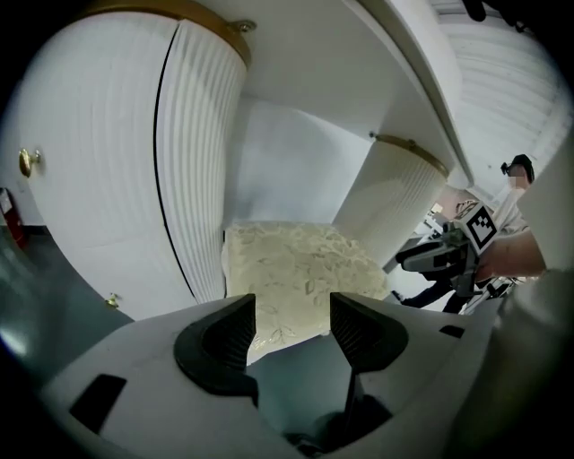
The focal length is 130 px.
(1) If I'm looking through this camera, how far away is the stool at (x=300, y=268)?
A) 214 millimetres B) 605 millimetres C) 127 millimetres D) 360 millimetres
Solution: A
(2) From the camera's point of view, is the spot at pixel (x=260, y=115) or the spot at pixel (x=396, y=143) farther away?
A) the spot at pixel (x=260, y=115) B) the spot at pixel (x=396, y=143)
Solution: A
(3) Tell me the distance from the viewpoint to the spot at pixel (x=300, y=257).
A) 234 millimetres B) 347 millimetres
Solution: A
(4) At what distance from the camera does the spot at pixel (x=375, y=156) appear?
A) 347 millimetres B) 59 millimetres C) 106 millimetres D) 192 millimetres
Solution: A
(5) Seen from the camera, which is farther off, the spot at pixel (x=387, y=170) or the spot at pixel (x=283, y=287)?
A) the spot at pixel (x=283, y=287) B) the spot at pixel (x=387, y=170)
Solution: B
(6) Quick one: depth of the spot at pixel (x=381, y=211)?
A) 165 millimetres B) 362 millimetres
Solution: B
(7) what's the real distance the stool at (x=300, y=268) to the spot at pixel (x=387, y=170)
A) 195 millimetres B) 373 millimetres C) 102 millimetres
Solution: B
